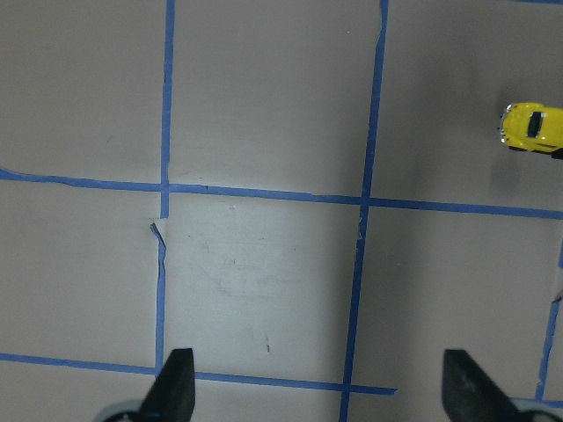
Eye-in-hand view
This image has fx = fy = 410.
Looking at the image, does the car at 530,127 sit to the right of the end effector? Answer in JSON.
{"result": true}

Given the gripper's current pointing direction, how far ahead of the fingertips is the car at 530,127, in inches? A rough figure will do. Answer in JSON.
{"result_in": 10}

